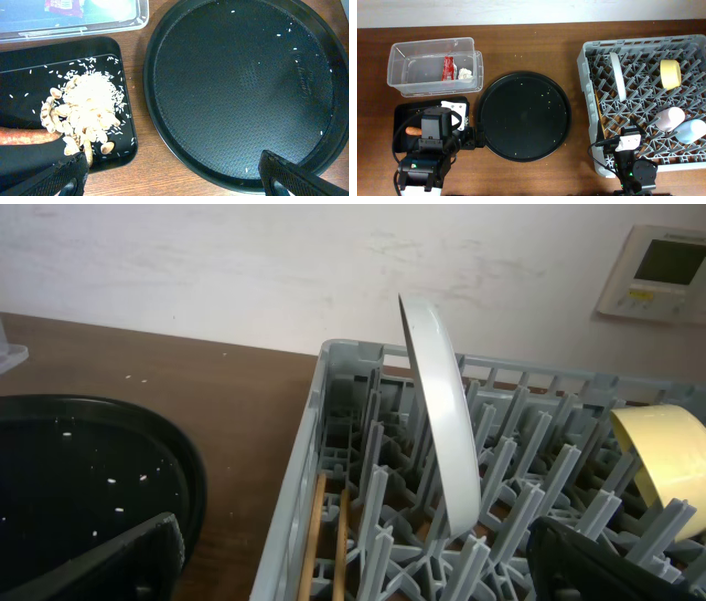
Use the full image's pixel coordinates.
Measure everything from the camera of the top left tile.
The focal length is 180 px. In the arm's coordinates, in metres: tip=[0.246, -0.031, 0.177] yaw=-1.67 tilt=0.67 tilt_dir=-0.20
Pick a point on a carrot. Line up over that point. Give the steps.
Carrot: at (22, 135)
Where the gripper would land: (164, 145)
Error right in the picture ≈ -0.192 m
Error up in the picture ≈ 0.014 m
Picture right, in the arm's axes = (cos(yaw), sin(yaw)) = (cos(-1.67), sin(-1.67)) = (-0.099, -0.995)
Picture up, in the arm's axes = (-sin(yaw), cos(yaw)) = (0.995, -0.099)
Move = error right · picture right + error up · picture up = -0.192 · (-0.099, -0.995) + 0.014 · (0.995, -0.099) = (0.033, 0.190) m
New position = tip + move = (0.246, -0.031) + (0.033, 0.190) = (0.279, 0.159) m
Distance to move = √(0.033² + 0.190²) = 0.193 m
Lined up to begin with (within 0.02 m)? 0.193 ≥ 0.02, so no
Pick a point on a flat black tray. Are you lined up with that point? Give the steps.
Flat black tray: at (33, 76)
Where the gripper would land: (164, 145)
Error right in the picture ≈ -0.206 m
Error up in the picture ≈ 0.103 m
Picture right, in the arm's axes = (cos(yaw), sin(yaw)) = (cos(-1.67), sin(-1.67)) = (-0.099, -0.995)
Picture up, in the arm's axes = (-sin(yaw), cos(yaw)) = (0.995, -0.099)
Move = error right · picture right + error up · picture up = -0.206 · (-0.099, -0.995) + 0.103 · (0.995, -0.099) = (0.123, 0.195) m
New position = tip + move = (0.246, -0.031) + (0.123, 0.195) = (0.369, 0.164) m
Distance to move = √(0.123² + 0.195²) = 0.231 m
Lined up (within 0.02 m)? 0.231 ≥ 0.02, so no
